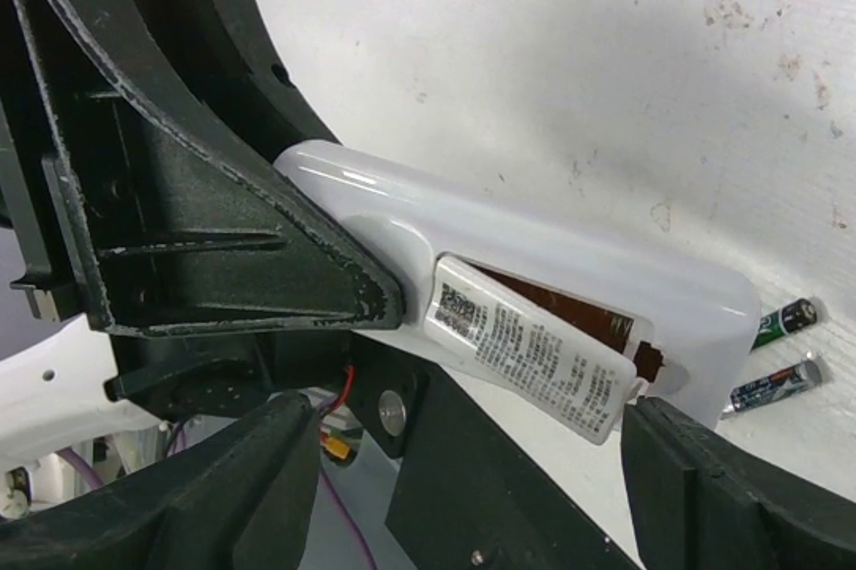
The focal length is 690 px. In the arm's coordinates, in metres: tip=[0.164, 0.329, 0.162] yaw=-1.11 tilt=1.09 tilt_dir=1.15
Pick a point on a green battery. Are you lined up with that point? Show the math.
Green battery: pixel (795, 317)
Going straight down, the gripper lands at: (564, 385)
Error right in the image ≈ 0.000 m
Error up in the image ≈ 0.008 m
Image right, in the arm's axes = (cos(yaw), sin(yaw)) = (cos(-1.11), sin(-1.11)) = (0.445, -0.896)
Image up, in the arm's axes = (-sin(yaw), cos(yaw)) = (0.896, 0.445)
Move = error right · image right + error up · image up = 0.000 · (0.445, -0.896) + 0.008 · (0.896, 0.445) = (0.007, 0.004) m
Goal = tip + move = (0.164, 0.329) + (0.007, 0.004) = (0.171, 0.333) m
Distance to move = √(0.007² + 0.004²) = 0.008 m
Lined up (within 0.02 m)? 0.008 < 0.02, so yes
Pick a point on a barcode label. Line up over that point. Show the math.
Barcode label: pixel (554, 364)
Going straight down, the gripper lands at: (564, 385)
Error right in the image ≈ -0.002 m
Error up in the image ≈ 0.005 m
Image right, in the arm's axes = (cos(yaw), sin(yaw)) = (cos(-1.11), sin(-1.11)) = (0.445, -0.896)
Image up, in the arm's axes = (-sin(yaw), cos(yaw)) = (0.896, 0.445)
Move = error right · image right + error up · image up = -0.002 · (0.445, -0.896) + 0.005 · (0.896, 0.445) = (0.004, 0.004) m
Goal = tip + move = (0.164, 0.329) + (0.004, 0.004) = (0.168, 0.333) m
Distance to move = √(0.004² + 0.004²) = 0.006 m
Already lined up (within 0.02 m)? 0.006 < 0.02, so yes
